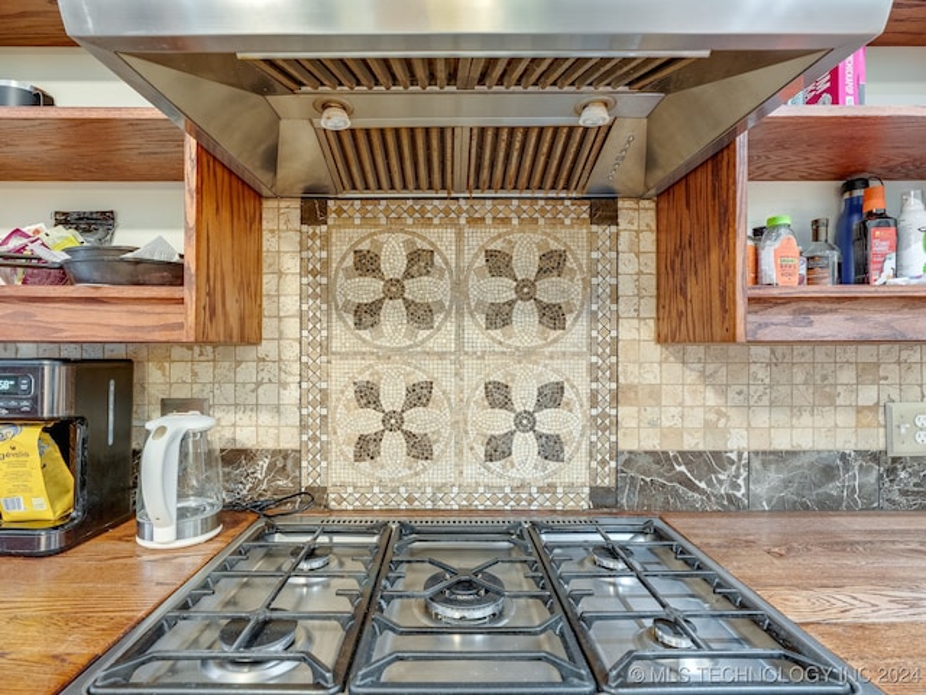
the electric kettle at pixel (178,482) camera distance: 1.37 m
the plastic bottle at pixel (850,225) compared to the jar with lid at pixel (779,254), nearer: The jar with lid
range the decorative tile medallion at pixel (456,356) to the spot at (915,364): 1.10 m
